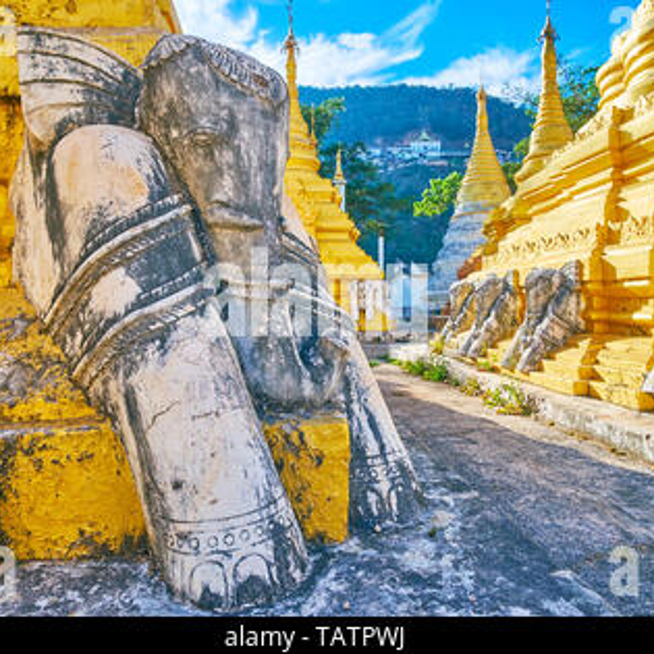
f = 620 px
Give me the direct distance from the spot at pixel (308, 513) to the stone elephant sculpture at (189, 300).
roughly 0.56 m
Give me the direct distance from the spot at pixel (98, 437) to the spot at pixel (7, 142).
roughly 0.95 m
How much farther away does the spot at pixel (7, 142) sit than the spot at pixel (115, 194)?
roughly 0.42 m
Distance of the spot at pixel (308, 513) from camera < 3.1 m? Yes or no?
yes
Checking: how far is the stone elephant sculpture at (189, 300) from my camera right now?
roughly 1.31 m
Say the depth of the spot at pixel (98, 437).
roughly 1.38 m
